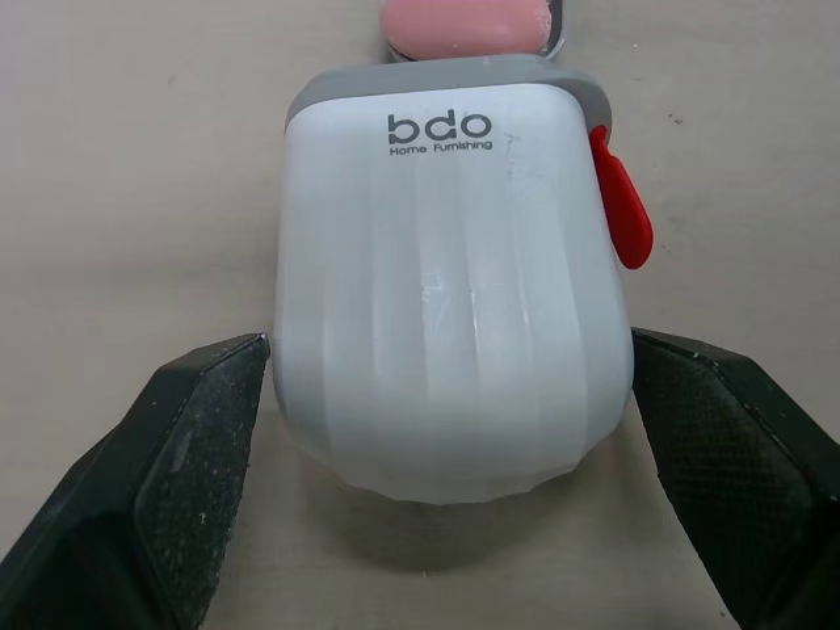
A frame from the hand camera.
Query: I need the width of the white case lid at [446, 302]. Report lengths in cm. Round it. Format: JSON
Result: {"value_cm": 6}
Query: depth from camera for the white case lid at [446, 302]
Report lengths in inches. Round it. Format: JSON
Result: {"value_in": 3}
